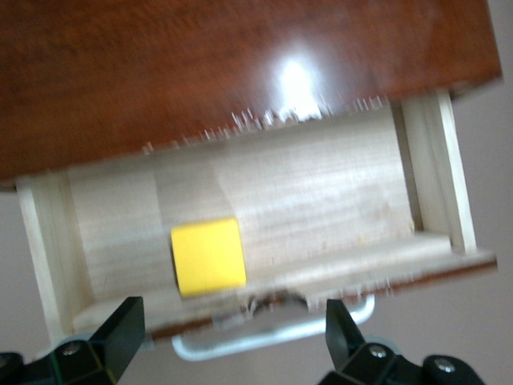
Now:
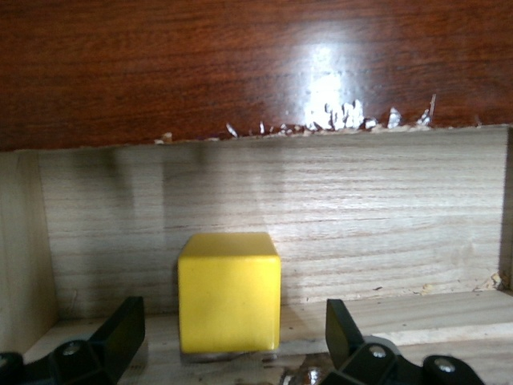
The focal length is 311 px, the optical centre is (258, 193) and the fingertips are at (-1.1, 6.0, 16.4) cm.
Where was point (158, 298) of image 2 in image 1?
[163, 274]
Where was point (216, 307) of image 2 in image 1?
[199, 261]
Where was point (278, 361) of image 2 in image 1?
[247, 292]
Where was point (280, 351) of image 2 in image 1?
[249, 289]
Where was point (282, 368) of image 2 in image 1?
[250, 295]
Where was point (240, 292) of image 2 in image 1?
[213, 248]
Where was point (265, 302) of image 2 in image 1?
[231, 252]
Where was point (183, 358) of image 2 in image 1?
[182, 301]
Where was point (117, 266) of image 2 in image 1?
[132, 254]
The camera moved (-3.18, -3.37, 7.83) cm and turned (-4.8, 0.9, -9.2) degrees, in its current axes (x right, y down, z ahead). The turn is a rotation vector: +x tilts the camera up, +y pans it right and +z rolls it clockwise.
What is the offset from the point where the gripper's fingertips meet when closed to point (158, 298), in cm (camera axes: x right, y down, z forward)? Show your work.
Same point in image 1: (163, 274)
Lens distortion: small
With the camera's turn undone = (163, 274) rotated by (4.8, -0.9, 9.2) degrees = (150, 231)
Disparity in y = 231 − 298 = -67 px
Pixels from centre = 231 − 193 = 38 px
Depth = (focal length × move down − pixels from centre × move ahead) / disparity = (311 × (-3.37) − 38 × 7.83) / (-67) = (-1048.07 − 297.54) / (-67) = -1345.61 / (-67) = 20.1 cm
Right of the camera = (x − centre x) × depth / focal length = (158 − 258) × 20.1 / 311 = -6.5 cm
Down from the camera = (y − centre y) × depth / focal length = (298 − 193) × 20.1 / 311 = 6.8 cm
From the fingertips = (right, down, depth) − fingertips = (-6.5, 6.8, 20.1) − (-1.1, 6.0, 16.4) = (-5.4, 0.8, 3.7) cm
If I closed now, would that point be between the fingertips? no
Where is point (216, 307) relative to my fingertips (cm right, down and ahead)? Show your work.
Same point in image 1: (199, 261)
Lens distortion: small
With the camera's turn undone = (199, 261) rotated by (4.8, -0.9, 9.2) degrees = (187, 224)
Disparity in y = 224 − 307 = -83 px
Pixels from centre = 224 − 193 = 31 px
Depth = (focal length × move down − pixels from centre × move ahead) / disparity = (311 × (-3.37) − 31 × 7.83) / (-83) = (-1048.07 − 242.73) / (-83) = -1290.8 / (-83) = 15.6 cm
Right of the camera = (x − centre x) × depth / focal length = (216 − 258) × 15.6 / 311 = -2.1 cm
Down from the camera = (y − centre y) × depth / focal length = (307 − 193) × 15.6 / 311 = 5.7 cm
From the fingertips = (right, down, depth) − fingertips = (-2.1, 5.7, 15.6) − (-1.1, 6.0, 16.4) = (-1.0, -0.3, -0.8) cm
If I closed now, would that point be between the fingertips? yes
